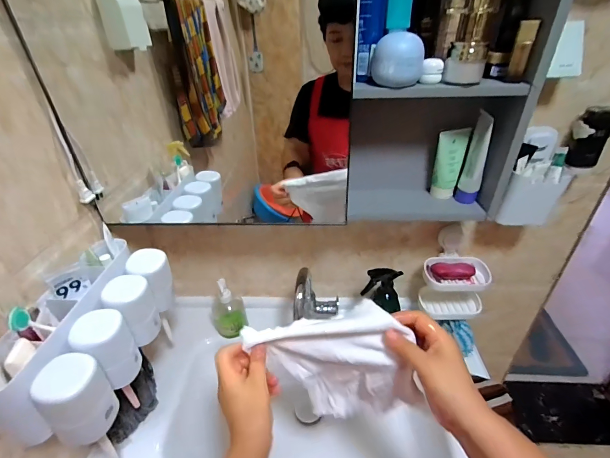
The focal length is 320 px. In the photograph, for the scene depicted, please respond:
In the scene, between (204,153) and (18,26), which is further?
(204,153)

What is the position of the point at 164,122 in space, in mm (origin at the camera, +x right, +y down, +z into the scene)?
(-362, -274, 824)

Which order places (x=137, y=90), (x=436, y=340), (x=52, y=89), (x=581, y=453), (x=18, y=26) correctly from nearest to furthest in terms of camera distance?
(x=436, y=340) → (x=18, y=26) → (x=52, y=89) → (x=137, y=90) → (x=581, y=453)

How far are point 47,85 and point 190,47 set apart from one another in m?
0.413

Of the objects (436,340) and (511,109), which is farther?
(511,109)

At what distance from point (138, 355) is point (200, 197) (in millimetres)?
367

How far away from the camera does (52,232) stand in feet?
1.647

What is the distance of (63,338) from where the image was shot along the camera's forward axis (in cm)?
43.4

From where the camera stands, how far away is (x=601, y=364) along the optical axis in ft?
4.710

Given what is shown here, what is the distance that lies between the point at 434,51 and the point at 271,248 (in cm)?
52.3

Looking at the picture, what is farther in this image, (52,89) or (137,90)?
(137,90)

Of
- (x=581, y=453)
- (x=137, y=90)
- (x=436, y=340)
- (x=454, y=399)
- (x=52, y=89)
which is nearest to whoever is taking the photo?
(x=454, y=399)

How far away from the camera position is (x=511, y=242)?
727 mm

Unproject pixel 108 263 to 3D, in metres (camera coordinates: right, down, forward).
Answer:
(-0.333, 0.059, 0.544)

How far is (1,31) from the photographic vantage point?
41.4 centimetres

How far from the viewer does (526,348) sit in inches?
54.77

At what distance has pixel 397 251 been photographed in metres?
0.756

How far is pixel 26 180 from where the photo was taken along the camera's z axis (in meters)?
0.457

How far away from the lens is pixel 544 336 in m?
1.375

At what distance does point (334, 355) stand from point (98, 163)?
539 mm

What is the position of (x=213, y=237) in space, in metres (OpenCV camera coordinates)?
(-0.222, 0.020, 0.782)

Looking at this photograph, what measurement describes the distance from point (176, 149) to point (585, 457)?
159.1cm

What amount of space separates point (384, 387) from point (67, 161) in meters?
0.600
